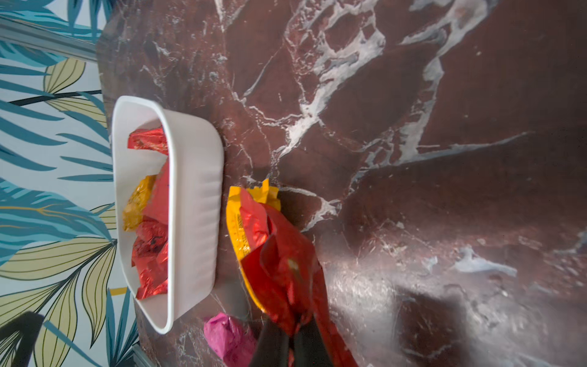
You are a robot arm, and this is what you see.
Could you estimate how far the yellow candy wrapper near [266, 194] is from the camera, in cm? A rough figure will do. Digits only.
16
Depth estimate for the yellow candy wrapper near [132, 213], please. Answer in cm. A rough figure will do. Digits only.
26
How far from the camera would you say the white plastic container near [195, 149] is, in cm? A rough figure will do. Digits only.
20
